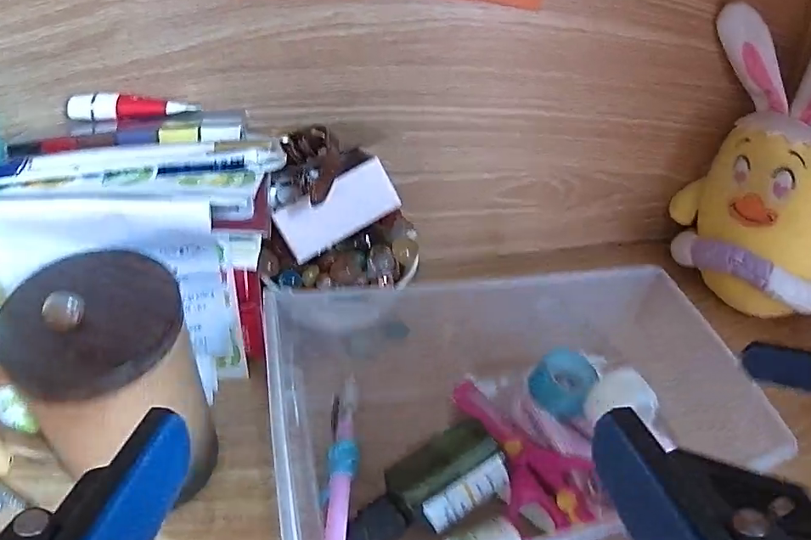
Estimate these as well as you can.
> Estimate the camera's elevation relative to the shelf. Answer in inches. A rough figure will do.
approximately 10 inches
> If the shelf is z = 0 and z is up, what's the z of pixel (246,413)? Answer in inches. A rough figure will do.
approximately 0 inches
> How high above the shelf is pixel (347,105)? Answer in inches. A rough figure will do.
approximately 5 inches
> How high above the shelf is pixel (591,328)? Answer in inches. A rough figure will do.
approximately 1 inch
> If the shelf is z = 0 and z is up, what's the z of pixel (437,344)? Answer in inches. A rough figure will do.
approximately 1 inch
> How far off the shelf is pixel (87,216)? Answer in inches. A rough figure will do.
approximately 6 inches
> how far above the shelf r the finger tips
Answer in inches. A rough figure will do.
approximately 6 inches
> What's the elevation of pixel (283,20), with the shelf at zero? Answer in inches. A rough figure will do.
approximately 8 inches
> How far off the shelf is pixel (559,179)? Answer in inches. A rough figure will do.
approximately 3 inches
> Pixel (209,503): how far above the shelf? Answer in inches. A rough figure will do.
approximately 0 inches
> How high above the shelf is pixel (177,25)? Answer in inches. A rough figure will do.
approximately 8 inches
